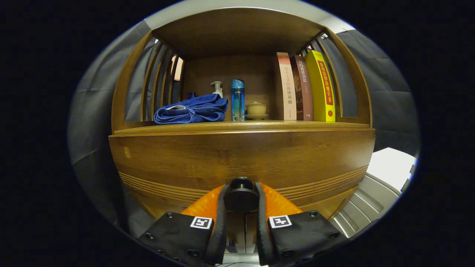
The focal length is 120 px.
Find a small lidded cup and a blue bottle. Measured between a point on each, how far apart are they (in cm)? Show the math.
Small lidded cup: at (256, 109), depth: about 43.0 cm
Blue bottle: at (237, 100), depth: about 45.0 cm
Gap across the image: about 8.5 cm
Depth gap = 45.0 - 43.0 = 2.0 cm
Straight-line distance = sqrt(gap across the image^2 + depth gap^2) = sqrt(8.5^2 + 2.0^2) = 8.7 cm
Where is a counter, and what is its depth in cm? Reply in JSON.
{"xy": [241, 127], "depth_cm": 14.2}
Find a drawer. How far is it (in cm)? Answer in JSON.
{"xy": [241, 159], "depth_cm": 14.5}
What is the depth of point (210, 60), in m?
0.465
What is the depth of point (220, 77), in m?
0.485
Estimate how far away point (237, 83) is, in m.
0.426
